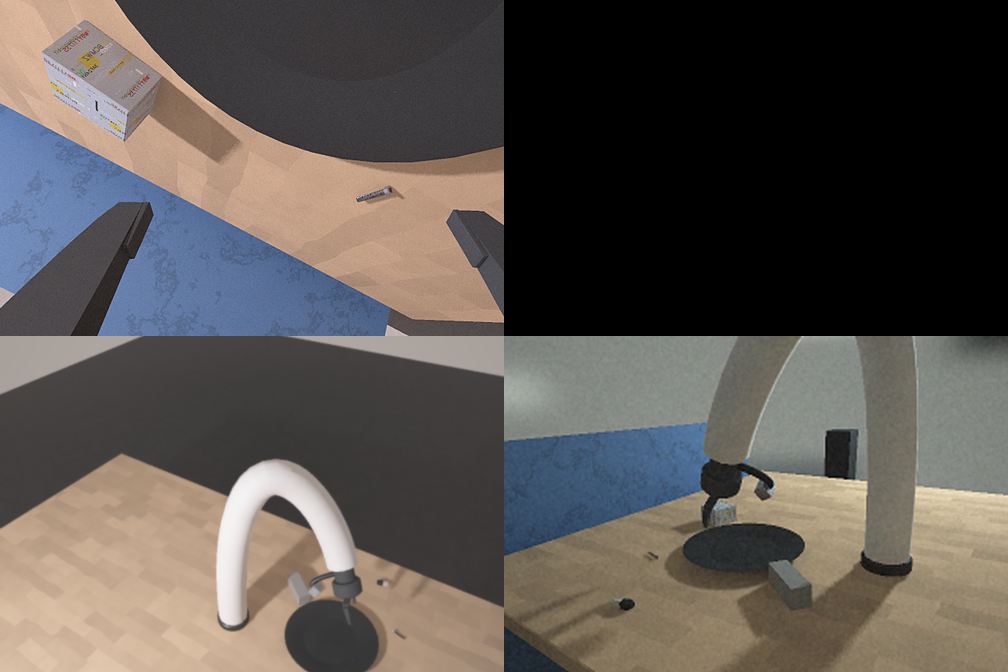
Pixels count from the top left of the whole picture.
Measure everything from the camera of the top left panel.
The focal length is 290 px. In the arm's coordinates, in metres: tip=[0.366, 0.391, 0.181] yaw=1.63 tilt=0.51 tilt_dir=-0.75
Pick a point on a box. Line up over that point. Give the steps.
Box: at (101, 79)
Spot straight below the gripper: (368, 45)
Offset right in the image ≈ -0.172 m
Offset up in the image ≈ -0.060 m
Image right, in the arm's axes = (cos(yaw), sin(yaw)) = (cos(1.63), sin(1.63)) = (-0.059, 0.998)
Image up, in the arm's axes = (-sin(yaw), cos(yaw)) = (-0.998, -0.059)
Move = offset right * image right + offset up * image up = -0.172 * (-0.059, 0.998) + (-0.060) * (-0.998, -0.059) = (0.070, -0.168) m
New position = tip + move = (0.366, 0.391) + (0.070, -0.168) = (0.436, 0.223) m
Length of the move = sqrt(0.070^2 + (-0.168)^2) = 0.182 m
Lined up before moving (within 0.02 m)? 0.182 >= 0.02, so no
